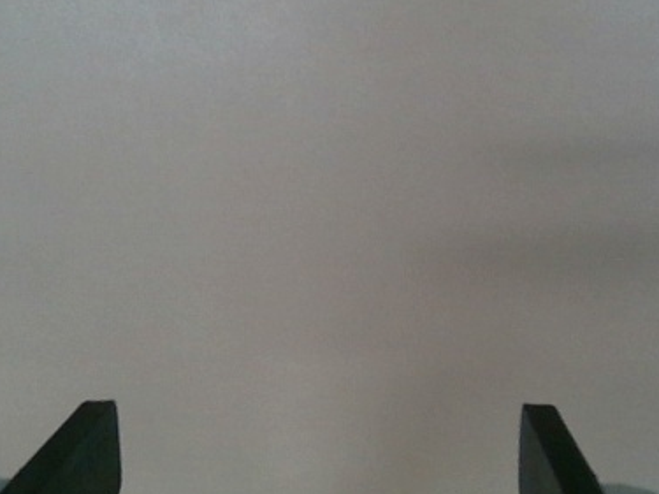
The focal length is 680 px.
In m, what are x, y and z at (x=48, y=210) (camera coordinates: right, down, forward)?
(-0.263, -0.036, 0.650)

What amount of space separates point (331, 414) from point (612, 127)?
379mm

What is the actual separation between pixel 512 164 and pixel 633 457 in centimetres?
31.8

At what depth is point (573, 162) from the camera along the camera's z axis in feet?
1.971

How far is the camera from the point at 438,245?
63.0 cm

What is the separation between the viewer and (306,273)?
646 millimetres

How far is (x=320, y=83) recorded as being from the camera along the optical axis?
598 mm

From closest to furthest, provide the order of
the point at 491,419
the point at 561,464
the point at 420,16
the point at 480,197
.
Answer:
1. the point at 561,464
2. the point at 420,16
3. the point at 480,197
4. the point at 491,419

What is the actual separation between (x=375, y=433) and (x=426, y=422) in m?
0.051

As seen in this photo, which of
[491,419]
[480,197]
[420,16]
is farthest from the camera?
[491,419]

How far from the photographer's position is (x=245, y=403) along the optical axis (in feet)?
2.252

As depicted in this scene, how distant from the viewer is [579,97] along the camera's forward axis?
58.5 cm

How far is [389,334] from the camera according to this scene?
65.6 centimetres

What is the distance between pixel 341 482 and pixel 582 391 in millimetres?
254

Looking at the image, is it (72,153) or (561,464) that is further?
(72,153)

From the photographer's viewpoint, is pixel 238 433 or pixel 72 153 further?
pixel 238 433

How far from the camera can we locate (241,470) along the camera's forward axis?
70.6 centimetres

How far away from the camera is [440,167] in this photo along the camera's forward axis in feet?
2.002

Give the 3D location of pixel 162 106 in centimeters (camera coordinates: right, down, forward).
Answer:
(-15.1, -12.8, 61.5)

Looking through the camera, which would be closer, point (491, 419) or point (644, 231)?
point (644, 231)

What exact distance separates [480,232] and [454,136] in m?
0.093

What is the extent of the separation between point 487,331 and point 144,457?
36.4 cm

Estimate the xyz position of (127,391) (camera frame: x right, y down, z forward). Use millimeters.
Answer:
(-198, 140, 692)
